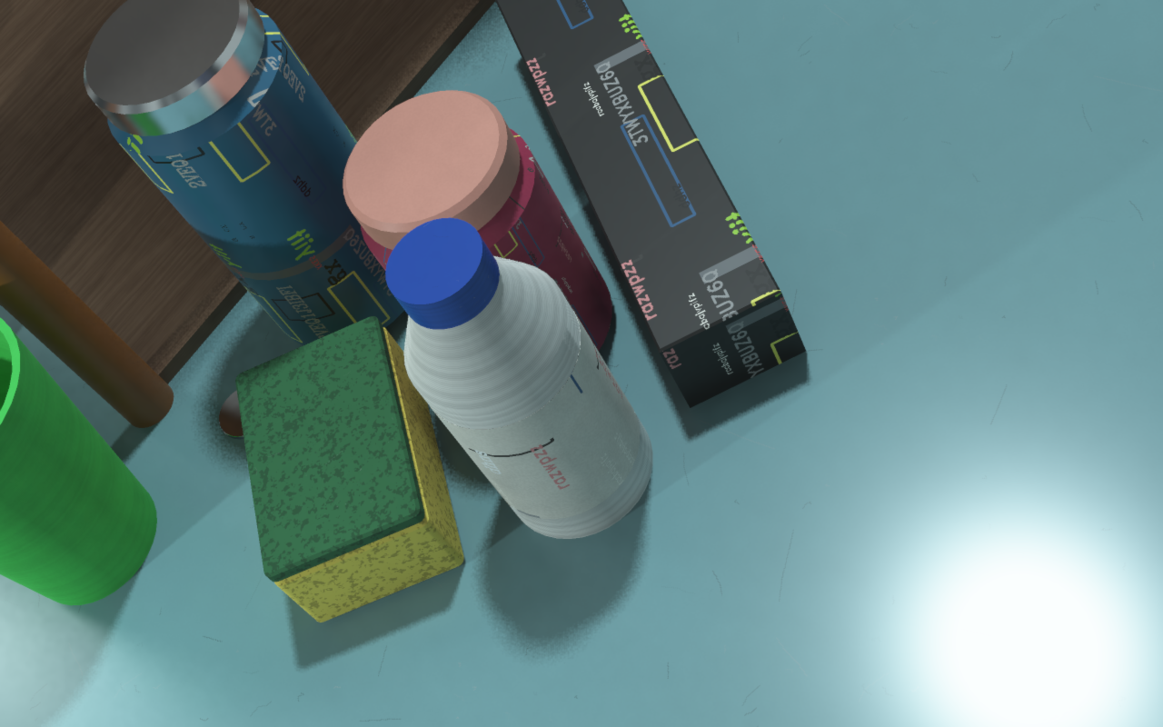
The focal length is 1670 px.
the jar at pixel (242, 154) distance from the box at pixel (654, 195): 0.140 meters
the bottle at pixel (518, 382) distance from the sponge at pixel (345, 473): 0.095 meters
point (78, 54) distance from point (419, 210): 0.340 meters
